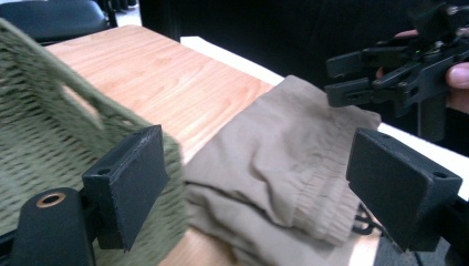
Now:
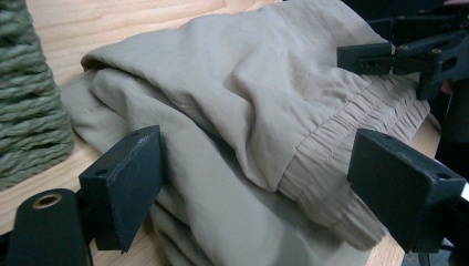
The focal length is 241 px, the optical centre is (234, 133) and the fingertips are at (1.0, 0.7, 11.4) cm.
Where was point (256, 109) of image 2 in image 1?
[270, 186]
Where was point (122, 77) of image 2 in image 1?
[200, 188]
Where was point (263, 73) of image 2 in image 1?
[269, 158]
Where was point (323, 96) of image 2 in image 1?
[308, 157]
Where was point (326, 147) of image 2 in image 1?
[311, 198]
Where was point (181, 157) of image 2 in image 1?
[245, 224]
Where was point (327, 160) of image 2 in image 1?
[313, 205]
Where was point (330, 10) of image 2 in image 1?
[299, 90]
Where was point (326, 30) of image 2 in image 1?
[300, 104]
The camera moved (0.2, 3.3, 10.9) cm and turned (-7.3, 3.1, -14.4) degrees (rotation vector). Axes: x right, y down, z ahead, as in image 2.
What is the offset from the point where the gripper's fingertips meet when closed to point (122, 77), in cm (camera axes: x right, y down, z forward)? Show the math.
Match in image 1: (200, 188)
Lens distortion: small
Without the rotation = (200, 188) rotated by (7.3, -3.1, 14.4) degrees = (179, 146)
Disparity in y = 146 - 77 = 69 px
Pixels from centre = 146 - 133 = 13 px
Depth = (focal length * move down - pixels from centre * move ahead) / disparity = (241 * 3.3 - 13 * 10.9) / 69 = (795.3 - 141.7) / 69 = 653.6 / 69 = 9.5 cm
Right of the camera = (x - centre x) * depth / focal length = (122 - 234) * 9.5 / 241 = -4.4 cm
Down from the camera = (y - centre y) * depth / focal length = (77 - 133) * 9.5 / 241 = -2.2 cm
From the fingertips = (right, down, depth) - fingertips = (-4.4, -2.2, 9.5) - (1.0, 0.7, 11.4) = (-5.4, -2.9, -1.9) cm
If I closed now, would that point be between the fingertips? no
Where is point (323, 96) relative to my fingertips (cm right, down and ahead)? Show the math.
Match in image 1: (308, 157)
Lens distortion: small
Without the rotation = (308, 157) rotated by (7.3, -3.1, 14.4) degrees = (289, 142)
Disparity in y = 142 - 96 = 46 px
Pixels from centre = 142 - 133 = 9 px
Depth = (focal length * move down - pixels from centre * move ahead) / disparity = (241 * 3.3 - 9 * 10.9) / 46 = (795.3 - 98.1) / 46 = 697.2 / 46 = 15.2 cm
Right of the camera = (x - centre x) * depth / focal length = (323 - 234) * 15.2 / 241 = 5.6 cm
Down from the camera = (y - centre y) * depth / focal length = (96 - 133) * 15.2 / 241 = -2.3 cm
From the fingertips = (right, down, depth) - fingertips = (5.6, -2.3, 15.2) - (1.0, 0.7, 11.4) = (4.6, -3.0, 3.8) cm
If I closed now, would that point be between the fingertips? no
